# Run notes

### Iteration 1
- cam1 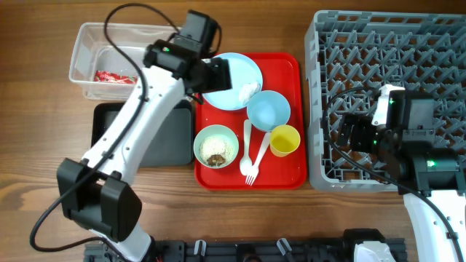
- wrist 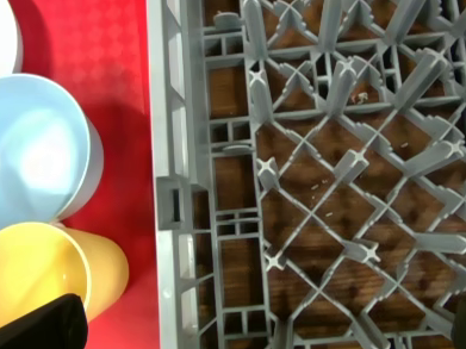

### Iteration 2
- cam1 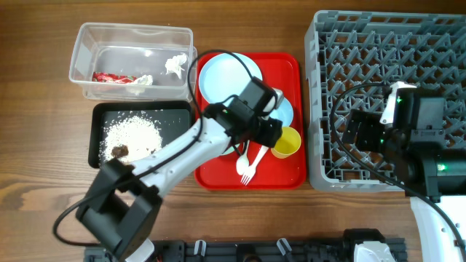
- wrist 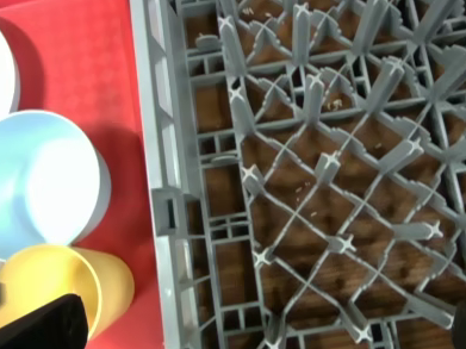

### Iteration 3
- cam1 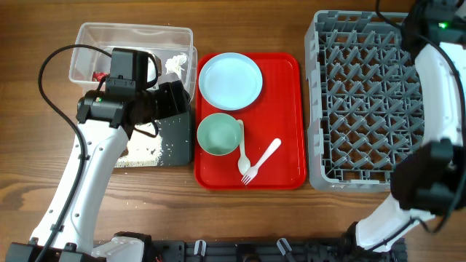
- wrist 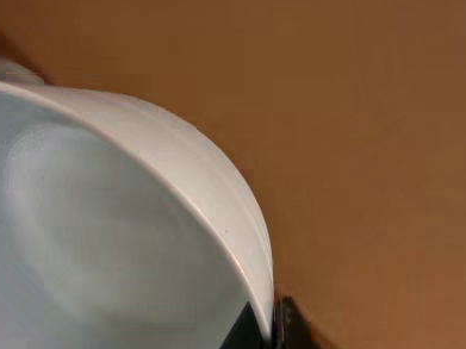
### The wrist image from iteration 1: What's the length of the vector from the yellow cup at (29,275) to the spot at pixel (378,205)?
Roughly 25.5 centimeters.

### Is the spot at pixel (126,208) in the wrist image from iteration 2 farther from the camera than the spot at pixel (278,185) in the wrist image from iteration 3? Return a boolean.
False

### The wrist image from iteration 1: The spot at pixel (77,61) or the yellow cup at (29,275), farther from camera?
The spot at pixel (77,61).

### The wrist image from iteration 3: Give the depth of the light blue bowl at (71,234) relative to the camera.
Roughly 15.4 centimeters.

